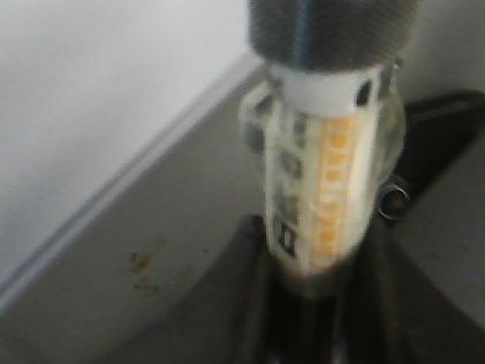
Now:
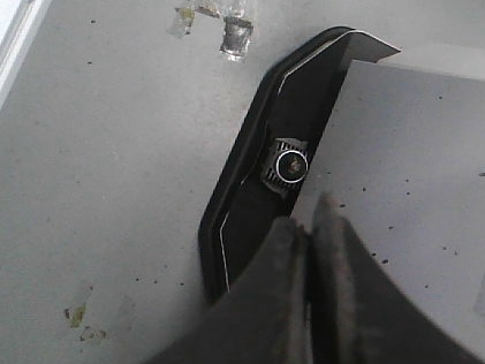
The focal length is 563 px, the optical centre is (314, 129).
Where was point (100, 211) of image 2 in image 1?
[202, 174]
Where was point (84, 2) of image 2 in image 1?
out of view
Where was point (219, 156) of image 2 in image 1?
hidden
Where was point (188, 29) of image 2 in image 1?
hidden
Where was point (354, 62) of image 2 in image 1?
out of view
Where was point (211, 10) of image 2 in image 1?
hidden
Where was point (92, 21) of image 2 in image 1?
hidden
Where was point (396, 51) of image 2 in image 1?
out of view
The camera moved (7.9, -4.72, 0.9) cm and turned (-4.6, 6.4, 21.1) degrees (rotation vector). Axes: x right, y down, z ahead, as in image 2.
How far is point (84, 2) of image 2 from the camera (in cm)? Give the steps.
Match in image 1: out of view, so can't triangulate
Estimated depth ≈ 92.8 cm
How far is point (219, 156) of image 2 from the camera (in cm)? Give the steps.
Match in image 1: hidden, so can't triangulate
Estimated depth ≈ 97.0 cm
